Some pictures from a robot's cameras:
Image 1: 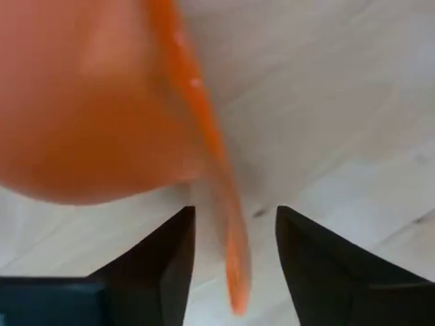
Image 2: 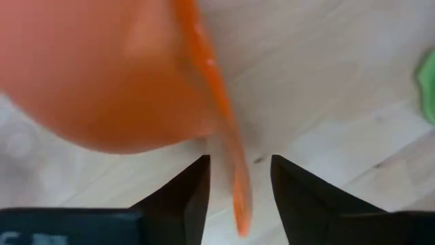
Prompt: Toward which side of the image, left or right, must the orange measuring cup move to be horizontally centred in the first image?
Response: right

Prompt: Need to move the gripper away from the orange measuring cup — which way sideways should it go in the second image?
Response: right

